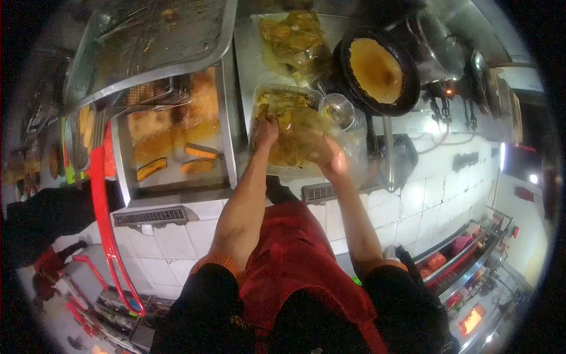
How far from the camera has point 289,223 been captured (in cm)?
57.9

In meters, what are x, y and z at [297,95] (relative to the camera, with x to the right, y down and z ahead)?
(0.062, -0.290, 0.591)

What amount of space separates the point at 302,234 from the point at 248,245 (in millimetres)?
244

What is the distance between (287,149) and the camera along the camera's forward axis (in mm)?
576

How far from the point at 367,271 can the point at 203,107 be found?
24.08 inches

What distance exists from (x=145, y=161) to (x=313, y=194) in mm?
1195

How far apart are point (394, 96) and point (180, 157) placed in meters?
0.70

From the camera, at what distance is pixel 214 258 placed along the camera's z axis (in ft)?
0.82

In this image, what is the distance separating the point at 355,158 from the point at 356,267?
273mm

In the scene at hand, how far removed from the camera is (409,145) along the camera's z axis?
0.88 metres

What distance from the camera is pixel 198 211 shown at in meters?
1.34

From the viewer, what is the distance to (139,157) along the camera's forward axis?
465 millimetres

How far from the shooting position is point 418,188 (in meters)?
1.54

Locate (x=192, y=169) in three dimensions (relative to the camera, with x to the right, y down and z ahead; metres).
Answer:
(-0.242, -0.025, 0.467)

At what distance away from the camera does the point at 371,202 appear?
1.49 m

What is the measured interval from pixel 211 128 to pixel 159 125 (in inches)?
7.11

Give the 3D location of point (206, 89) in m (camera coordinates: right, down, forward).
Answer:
(-0.207, -0.250, 0.443)

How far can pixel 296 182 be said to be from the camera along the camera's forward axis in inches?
53.13
